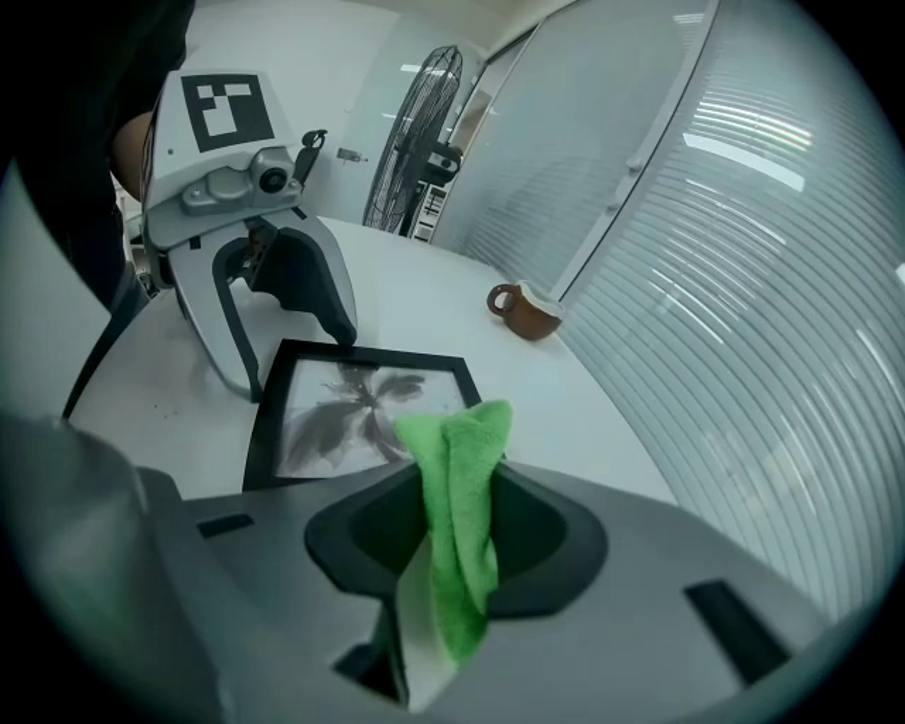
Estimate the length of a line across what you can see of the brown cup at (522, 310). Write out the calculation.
Actual span ≈ 6.3 cm
Endpoints: (511, 330), (533, 295)
Span in pixels = sqrt((533 - 511)^2 + (330 - 295)^2) = 41 px
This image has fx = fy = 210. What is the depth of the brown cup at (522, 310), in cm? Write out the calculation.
Distance = focal length * actual span / span in pixels = 210 * 6.3 / 41 = 32.3 cm
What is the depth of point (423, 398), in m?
0.156
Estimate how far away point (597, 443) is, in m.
0.218
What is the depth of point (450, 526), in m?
0.077
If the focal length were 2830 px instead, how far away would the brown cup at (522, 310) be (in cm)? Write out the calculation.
Distance = focal length * actual span / span in pixels = 2830 * 6.3 / 41 = 434.9 cm
